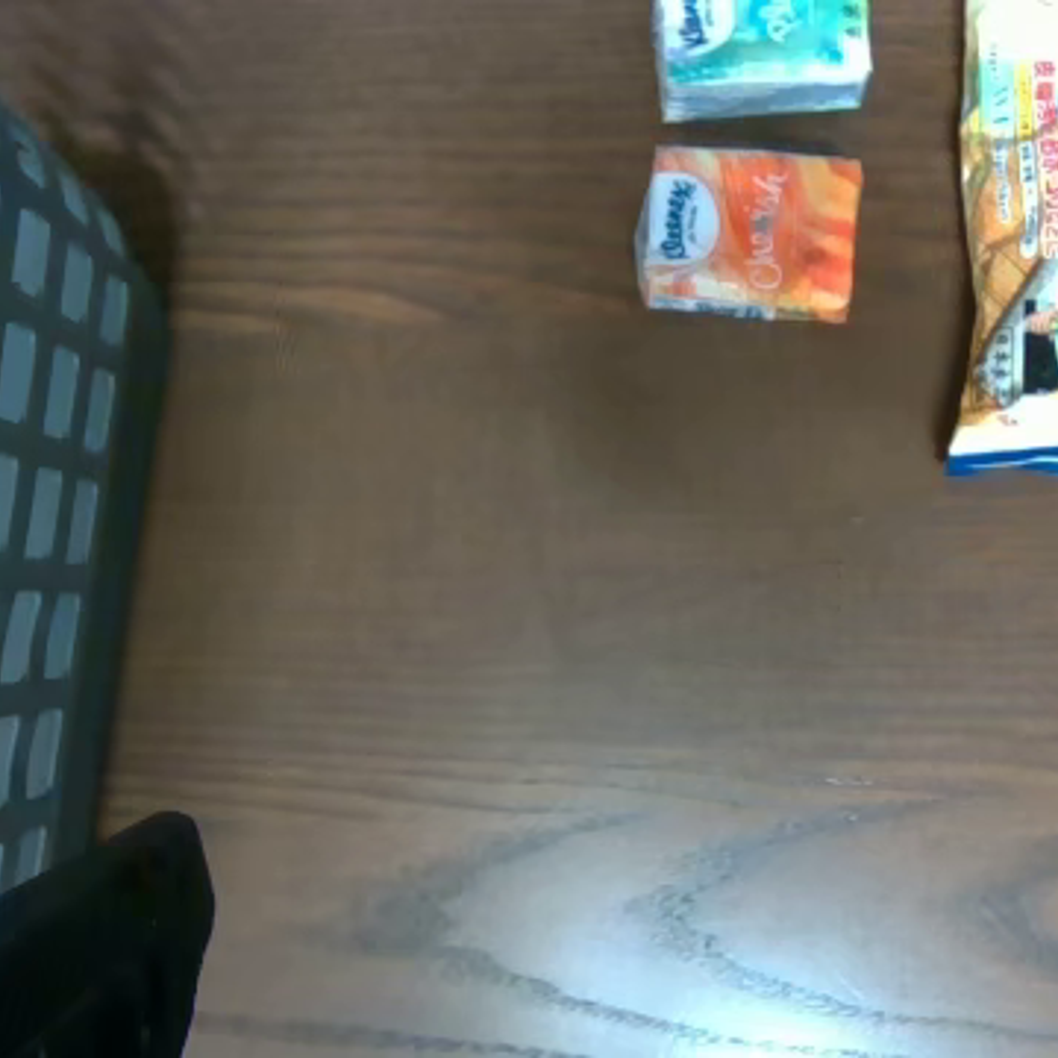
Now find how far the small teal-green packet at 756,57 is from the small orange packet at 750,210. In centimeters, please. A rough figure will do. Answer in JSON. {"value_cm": 6}
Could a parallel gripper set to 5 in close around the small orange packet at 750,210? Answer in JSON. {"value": true}
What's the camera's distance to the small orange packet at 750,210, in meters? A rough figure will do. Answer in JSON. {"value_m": 0.33}
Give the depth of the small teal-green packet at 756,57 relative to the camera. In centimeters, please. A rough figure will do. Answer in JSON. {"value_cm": 33}
